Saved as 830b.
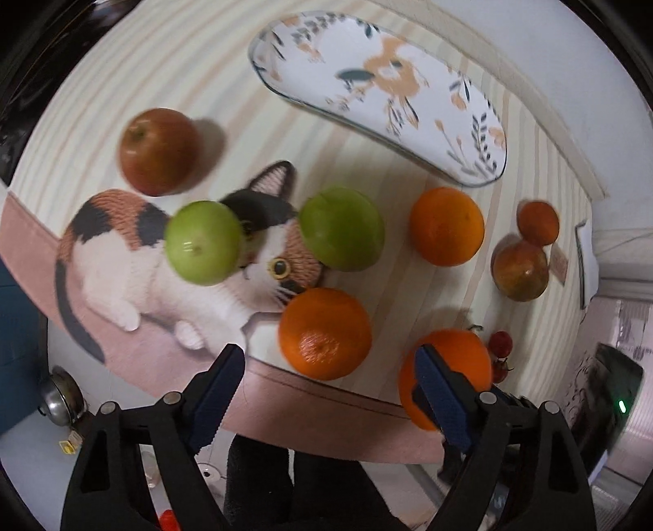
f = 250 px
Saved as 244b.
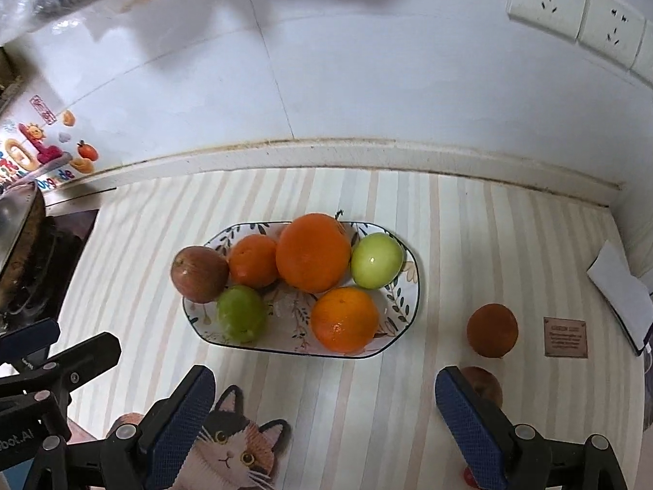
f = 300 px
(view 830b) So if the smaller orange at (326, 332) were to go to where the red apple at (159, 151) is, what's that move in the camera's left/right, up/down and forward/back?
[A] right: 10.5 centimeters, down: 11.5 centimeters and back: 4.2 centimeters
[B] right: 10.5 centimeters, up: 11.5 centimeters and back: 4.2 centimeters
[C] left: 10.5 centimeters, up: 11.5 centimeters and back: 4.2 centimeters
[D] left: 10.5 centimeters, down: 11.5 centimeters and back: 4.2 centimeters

[C]

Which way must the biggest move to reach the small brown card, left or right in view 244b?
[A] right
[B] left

[A]

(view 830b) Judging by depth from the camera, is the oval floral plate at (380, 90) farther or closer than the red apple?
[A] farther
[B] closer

[A]

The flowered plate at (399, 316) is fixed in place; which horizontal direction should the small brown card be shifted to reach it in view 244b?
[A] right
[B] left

[B]

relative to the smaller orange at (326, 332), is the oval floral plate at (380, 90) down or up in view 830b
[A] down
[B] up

[B]

